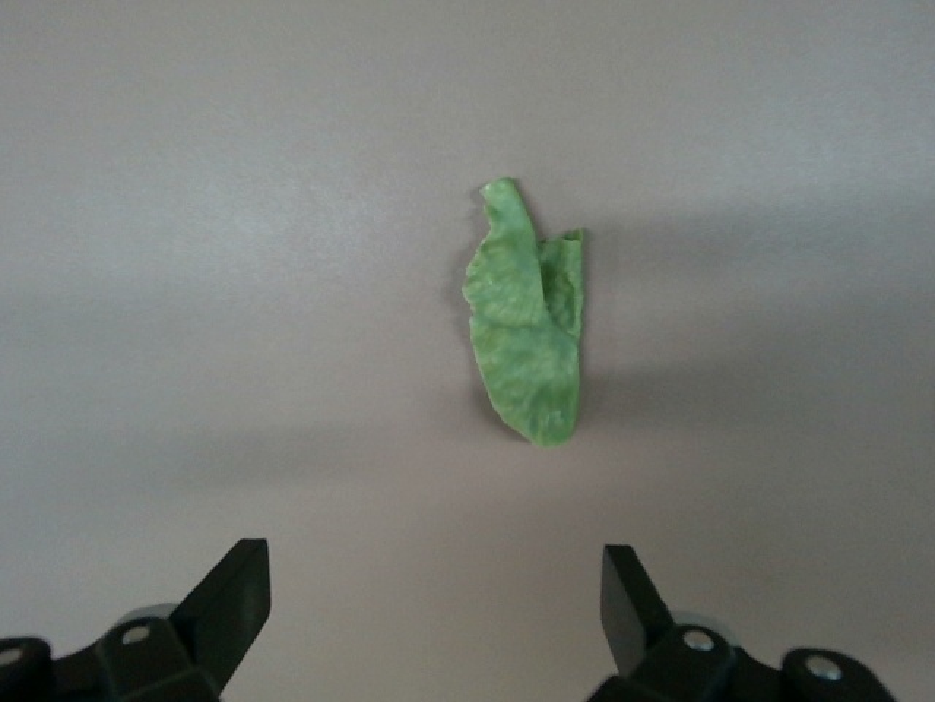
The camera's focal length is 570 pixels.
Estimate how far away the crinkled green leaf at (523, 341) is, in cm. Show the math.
Physical size: about 12.4 cm
Opposite edges: (523, 204), (523, 435)
Size in pixels = 435 - 204 = 231 px
Depth = focal length * physical size / size in pixels = 570 * 12.4 / 231 = 30.6 cm
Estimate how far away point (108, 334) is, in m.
0.326
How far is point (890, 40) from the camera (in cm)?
28.5
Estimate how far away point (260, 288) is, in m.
0.319
